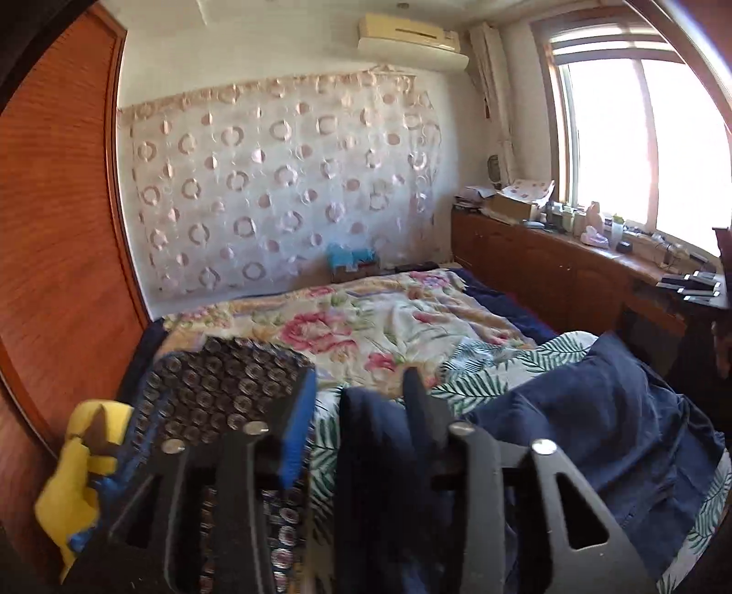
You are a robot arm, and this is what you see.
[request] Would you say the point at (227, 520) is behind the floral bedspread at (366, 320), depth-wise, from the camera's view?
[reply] No.
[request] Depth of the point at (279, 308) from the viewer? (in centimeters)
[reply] 111.0 cm.
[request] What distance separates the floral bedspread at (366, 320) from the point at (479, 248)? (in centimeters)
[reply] 128.2 cm.
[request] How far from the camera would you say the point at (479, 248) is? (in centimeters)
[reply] 186.5 cm.
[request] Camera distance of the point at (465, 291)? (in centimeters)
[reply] 119.1 cm.
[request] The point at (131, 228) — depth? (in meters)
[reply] 1.388 m.
